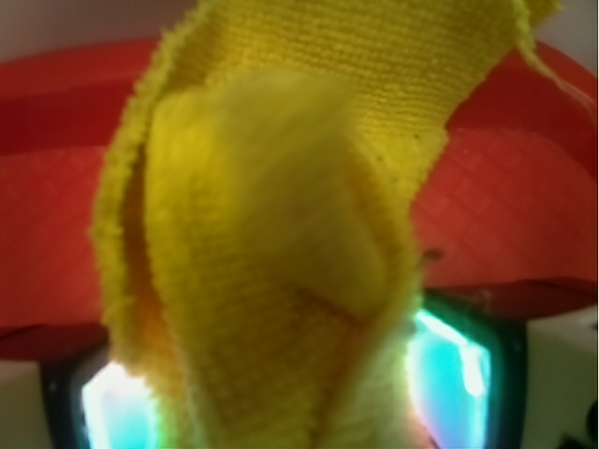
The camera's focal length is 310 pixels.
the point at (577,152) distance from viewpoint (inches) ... 2.9
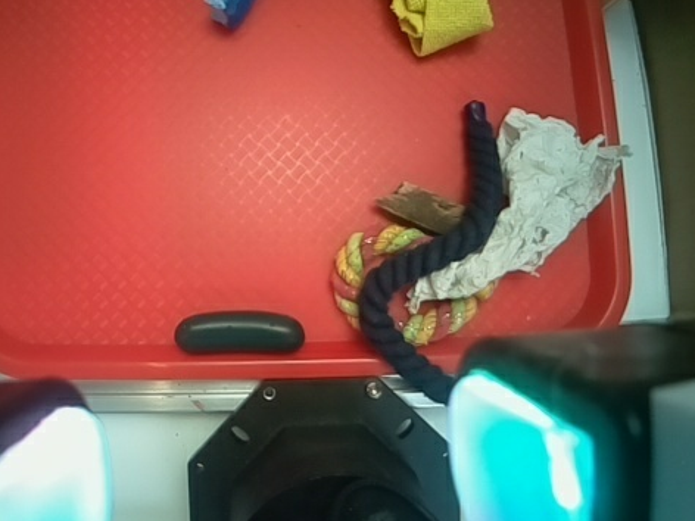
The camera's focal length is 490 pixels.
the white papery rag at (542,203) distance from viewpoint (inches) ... 11.6
